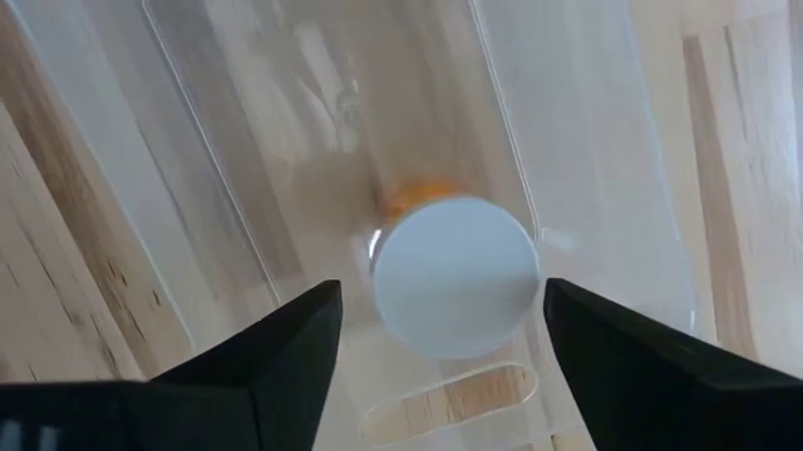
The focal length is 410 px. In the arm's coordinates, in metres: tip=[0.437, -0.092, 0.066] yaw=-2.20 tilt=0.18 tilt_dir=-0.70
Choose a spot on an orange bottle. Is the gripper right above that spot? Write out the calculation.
Orange bottle: at (454, 276)
Where the gripper would land: (449, 293)
Error right in the image ≈ -0.001 m
Error up in the image ≈ 0.009 m
Image right, in the arm's axes = (cos(yaw), sin(yaw)) = (cos(-2.20), sin(-2.20)) = (-0.589, -0.808)
Image up, in the arm's axes = (-sin(yaw), cos(yaw)) = (0.808, -0.589)
Move = error right * image right + error up * image up = -0.001 * (-0.589, -0.808) + 0.009 * (0.808, -0.589) = (0.008, -0.004) m
Target = tip + move = (0.437, -0.092) + (0.008, -0.004) = (0.445, -0.096) m
Length of the move = sqrt(0.008^2 + (-0.004)^2) = 0.009 m
Lined up (within 0.02 m)? 0.009 < 0.02, so yes
